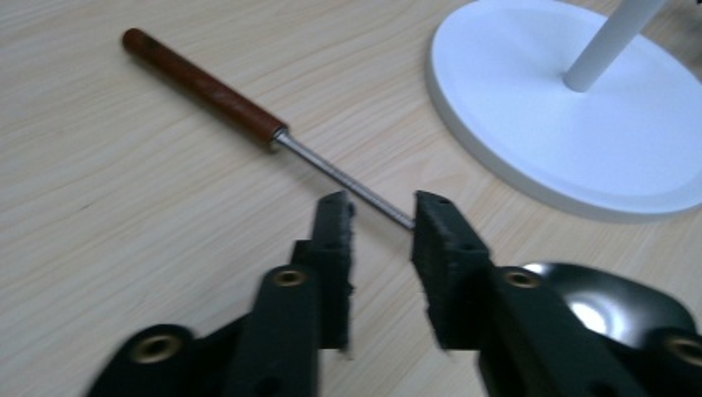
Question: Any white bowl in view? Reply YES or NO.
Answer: NO

